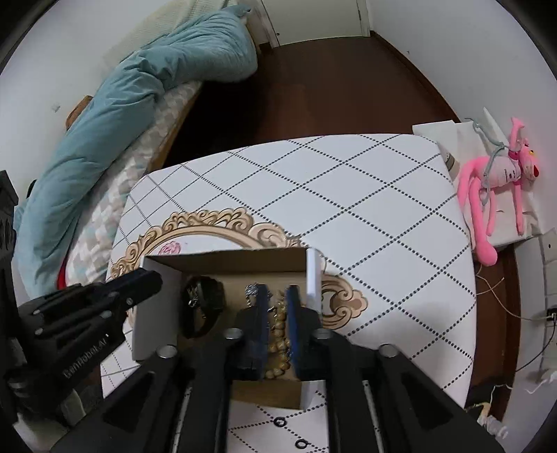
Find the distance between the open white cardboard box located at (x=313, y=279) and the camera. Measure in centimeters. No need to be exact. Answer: Along the camera's viewing axis, the open white cardboard box located at (x=313, y=279) is 14 cm out.
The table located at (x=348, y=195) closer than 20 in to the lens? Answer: Yes
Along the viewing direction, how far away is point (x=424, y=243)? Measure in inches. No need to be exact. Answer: From the viewpoint of this photo, point (x=424, y=243) is 7 in away.
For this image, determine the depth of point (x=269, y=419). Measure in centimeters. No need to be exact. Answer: The camera is separated from point (x=269, y=419) by 17 cm.
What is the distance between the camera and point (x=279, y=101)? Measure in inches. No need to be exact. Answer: In camera coordinates, point (x=279, y=101) has a depth of 41 in.
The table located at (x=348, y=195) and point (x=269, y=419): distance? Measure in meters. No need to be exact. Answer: From the table located at (x=348, y=195) to point (x=269, y=419) it is 0.27 m.
